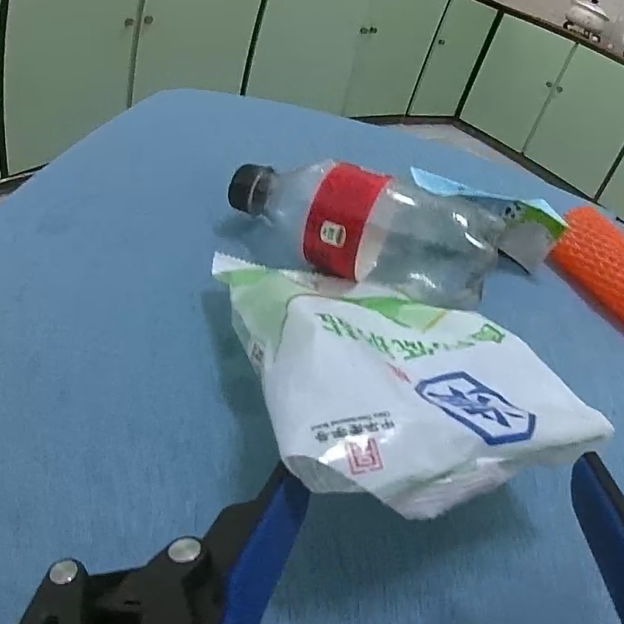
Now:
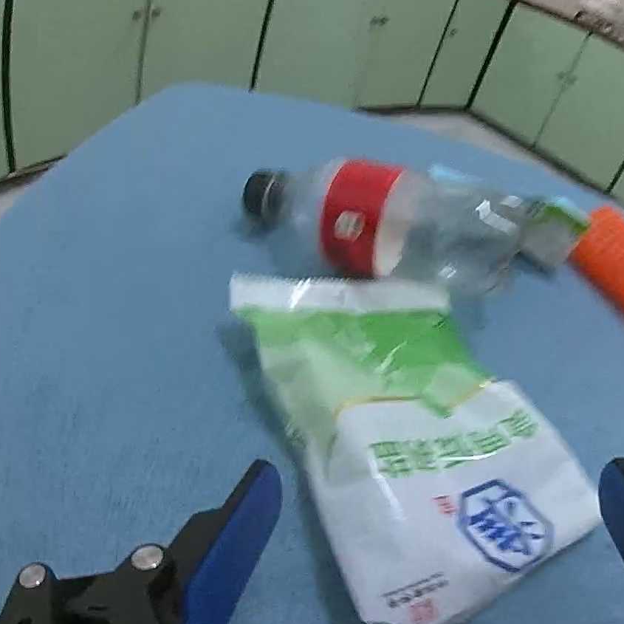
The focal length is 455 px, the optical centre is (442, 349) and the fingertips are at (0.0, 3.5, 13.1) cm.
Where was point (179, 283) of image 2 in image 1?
[164, 268]
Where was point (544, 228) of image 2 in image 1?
[523, 229]
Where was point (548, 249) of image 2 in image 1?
[527, 249]
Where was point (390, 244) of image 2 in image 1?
[369, 249]
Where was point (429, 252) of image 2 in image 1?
[407, 258]
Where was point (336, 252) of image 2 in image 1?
[319, 257]
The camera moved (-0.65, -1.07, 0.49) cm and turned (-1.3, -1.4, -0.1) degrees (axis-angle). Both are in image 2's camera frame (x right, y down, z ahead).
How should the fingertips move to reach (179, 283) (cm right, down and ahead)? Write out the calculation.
In image 1: (164, 268)
Lens distortion: too large to triangulate
Estimated depth ≈ 19.8 cm
Right of the camera ≈ -13.1 cm
Down from the camera ≈ -3.3 cm
From the fingertips = (right, down, depth) - fingertips = (-13.1, -3.3, 19.8) - (0.0, 3.5, 13.1) = (-13.1, -6.8, 6.7) cm
Between the fingers? no
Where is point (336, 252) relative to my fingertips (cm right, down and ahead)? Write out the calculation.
In image 1: (319, 257)
Lens distortion: too large to triangulate
Estimated depth ≈ 20.5 cm
Right of the camera ≈ -4.9 cm
Down from the camera ≈ -4.5 cm
From the fingertips = (right, down, depth) - fingertips = (-4.9, -4.5, 20.5) - (0.0, 3.5, 13.1) = (-4.9, -8.0, 7.4) cm
Between the fingers? no
